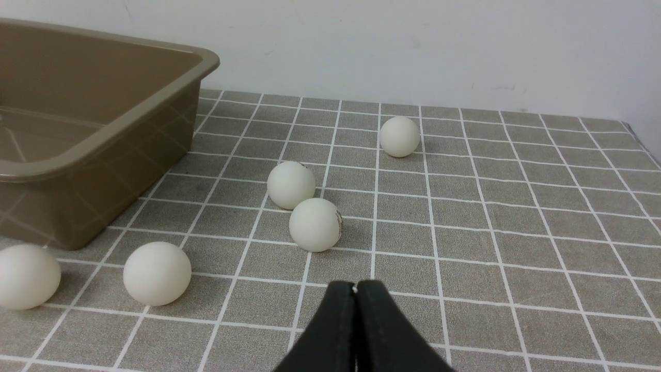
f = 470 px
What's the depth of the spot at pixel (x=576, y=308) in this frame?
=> About 0.325 meters.
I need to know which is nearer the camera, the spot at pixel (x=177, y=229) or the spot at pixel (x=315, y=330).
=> The spot at pixel (x=315, y=330).
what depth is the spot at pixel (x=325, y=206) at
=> About 0.344 meters.
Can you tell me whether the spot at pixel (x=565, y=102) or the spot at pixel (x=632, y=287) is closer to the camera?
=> The spot at pixel (x=632, y=287).
